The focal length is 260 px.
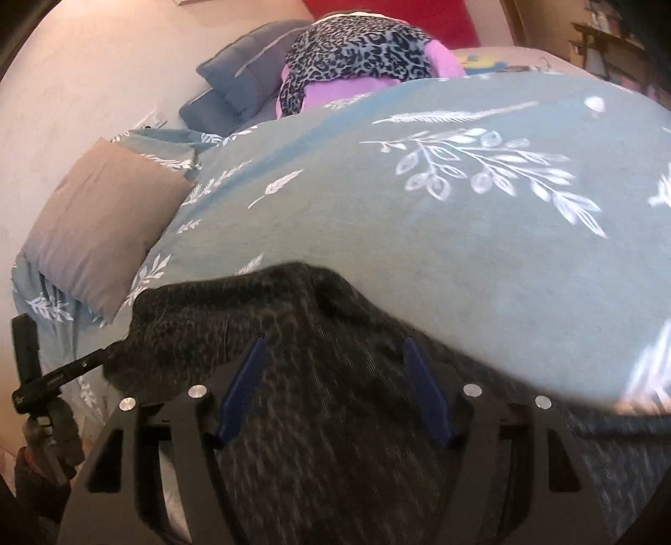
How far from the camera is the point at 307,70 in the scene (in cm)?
74.1

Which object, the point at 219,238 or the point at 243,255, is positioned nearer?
the point at 243,255

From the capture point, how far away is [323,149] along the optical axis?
43.3cm

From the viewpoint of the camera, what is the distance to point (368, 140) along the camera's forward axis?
397mm

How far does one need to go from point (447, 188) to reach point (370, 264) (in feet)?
0.433

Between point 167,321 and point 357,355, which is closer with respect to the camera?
point 357,355

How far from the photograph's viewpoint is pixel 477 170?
0.260 m

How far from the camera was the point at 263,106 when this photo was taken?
1.123m

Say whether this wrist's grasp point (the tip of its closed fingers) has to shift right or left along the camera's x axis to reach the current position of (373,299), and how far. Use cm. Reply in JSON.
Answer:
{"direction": "right", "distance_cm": 3.4}

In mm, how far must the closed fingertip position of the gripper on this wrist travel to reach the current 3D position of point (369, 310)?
71

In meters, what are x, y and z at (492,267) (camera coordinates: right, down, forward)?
(0.134, -0.006, 0.188)

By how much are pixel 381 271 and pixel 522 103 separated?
0.418m

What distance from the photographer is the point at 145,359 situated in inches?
9.00

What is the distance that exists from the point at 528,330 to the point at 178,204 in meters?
0.741

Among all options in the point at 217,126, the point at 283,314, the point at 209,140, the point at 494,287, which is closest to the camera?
the point at 494,287

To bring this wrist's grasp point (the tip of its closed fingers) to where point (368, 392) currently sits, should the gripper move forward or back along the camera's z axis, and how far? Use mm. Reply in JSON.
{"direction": "forward", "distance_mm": 27}

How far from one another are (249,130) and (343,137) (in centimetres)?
37.8

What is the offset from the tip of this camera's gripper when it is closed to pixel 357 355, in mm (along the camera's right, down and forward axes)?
(16, 19, 43)

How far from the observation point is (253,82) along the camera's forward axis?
1007mm

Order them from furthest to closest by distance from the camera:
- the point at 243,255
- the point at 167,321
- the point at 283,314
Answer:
the point at 243,255, the point at 167,321, the point at 283,314

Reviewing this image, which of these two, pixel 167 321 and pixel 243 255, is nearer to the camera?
pixel 167 321

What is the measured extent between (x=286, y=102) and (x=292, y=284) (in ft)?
3.647

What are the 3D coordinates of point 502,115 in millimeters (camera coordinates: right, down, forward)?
(278, -261, 294)

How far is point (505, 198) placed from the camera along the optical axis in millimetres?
220

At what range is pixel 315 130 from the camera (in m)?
0.474

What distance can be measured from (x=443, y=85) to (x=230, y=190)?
1.646 ft

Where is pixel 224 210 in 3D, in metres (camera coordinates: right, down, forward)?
(-0.201, -0.120, 0.443)
